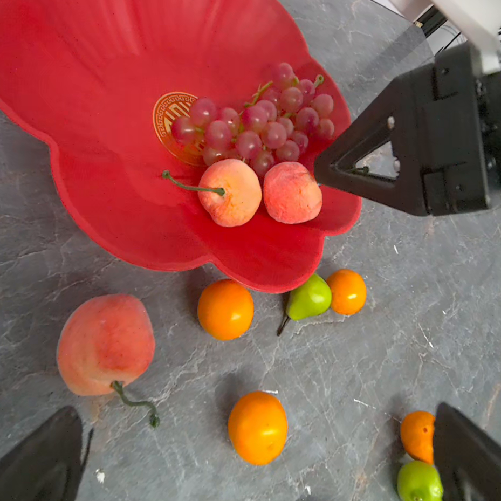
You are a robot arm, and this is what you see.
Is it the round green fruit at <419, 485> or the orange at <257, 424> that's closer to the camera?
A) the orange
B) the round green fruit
A
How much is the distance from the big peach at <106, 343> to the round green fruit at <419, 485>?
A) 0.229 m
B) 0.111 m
A
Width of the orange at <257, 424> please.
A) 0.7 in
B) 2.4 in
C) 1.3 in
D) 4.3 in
C
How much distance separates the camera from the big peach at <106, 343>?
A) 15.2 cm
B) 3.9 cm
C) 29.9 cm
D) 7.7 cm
A
